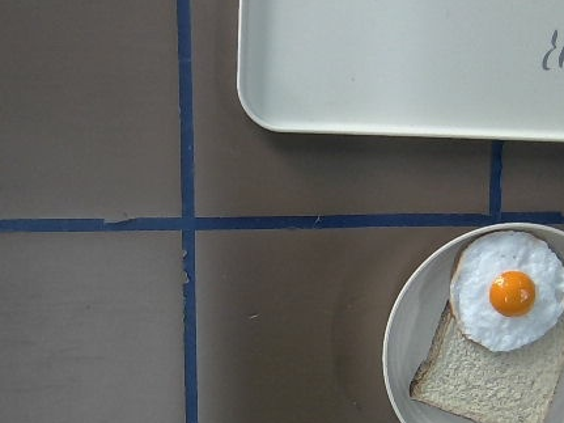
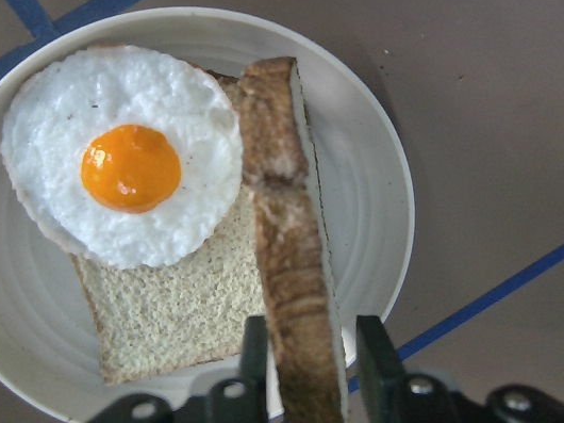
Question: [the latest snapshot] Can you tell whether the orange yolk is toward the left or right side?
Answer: Left.

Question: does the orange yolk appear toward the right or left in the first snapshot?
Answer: Right.

